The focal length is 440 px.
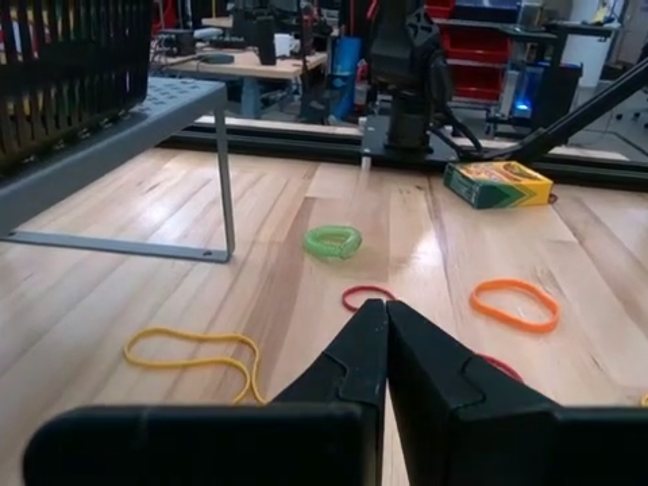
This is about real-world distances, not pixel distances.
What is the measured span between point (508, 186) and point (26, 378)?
447mm

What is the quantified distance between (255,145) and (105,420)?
0.579m

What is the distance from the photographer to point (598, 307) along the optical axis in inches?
12.54

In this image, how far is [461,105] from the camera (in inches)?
138.65

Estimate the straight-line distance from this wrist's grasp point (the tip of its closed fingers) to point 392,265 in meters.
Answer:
0.256

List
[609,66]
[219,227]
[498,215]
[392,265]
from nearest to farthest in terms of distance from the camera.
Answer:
[392,265] < [219,227] < [498,215] < [609,66]

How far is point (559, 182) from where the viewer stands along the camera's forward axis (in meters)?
0.549

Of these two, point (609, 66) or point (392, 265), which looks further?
point (609, 66)

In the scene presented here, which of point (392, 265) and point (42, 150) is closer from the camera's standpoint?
point (42, 150)

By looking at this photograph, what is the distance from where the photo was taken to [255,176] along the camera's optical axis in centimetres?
52.8

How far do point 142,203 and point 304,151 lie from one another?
0.224 metres

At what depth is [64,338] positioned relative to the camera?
274 mm

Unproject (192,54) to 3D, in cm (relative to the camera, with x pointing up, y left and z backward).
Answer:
(78.7, 54.7, -185.5)

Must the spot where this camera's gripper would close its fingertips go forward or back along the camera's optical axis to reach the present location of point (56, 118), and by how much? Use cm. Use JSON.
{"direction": "forward", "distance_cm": 4.7}

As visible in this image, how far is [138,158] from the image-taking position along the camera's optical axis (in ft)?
1.843

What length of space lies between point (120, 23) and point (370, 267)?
0.780ft

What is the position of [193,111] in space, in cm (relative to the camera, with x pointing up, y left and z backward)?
(7.6, 7.5, -25.6)

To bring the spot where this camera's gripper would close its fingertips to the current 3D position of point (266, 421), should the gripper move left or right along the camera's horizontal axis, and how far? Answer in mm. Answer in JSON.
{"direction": "left", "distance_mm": 20}

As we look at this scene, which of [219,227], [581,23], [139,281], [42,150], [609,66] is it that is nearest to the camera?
[42,150]

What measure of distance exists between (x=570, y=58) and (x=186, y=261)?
12.966 ft

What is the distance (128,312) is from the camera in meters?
0.298

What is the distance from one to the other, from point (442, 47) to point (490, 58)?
3.465 m

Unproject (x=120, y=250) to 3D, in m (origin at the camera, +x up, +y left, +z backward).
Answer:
(-0.006, 0.166, -0.365)

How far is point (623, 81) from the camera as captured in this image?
19.17 inches

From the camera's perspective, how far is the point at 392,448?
0.211m

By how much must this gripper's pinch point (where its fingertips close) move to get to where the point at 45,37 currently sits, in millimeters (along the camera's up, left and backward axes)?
(85, 103, -32)

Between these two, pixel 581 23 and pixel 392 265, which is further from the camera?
pixel 581 23
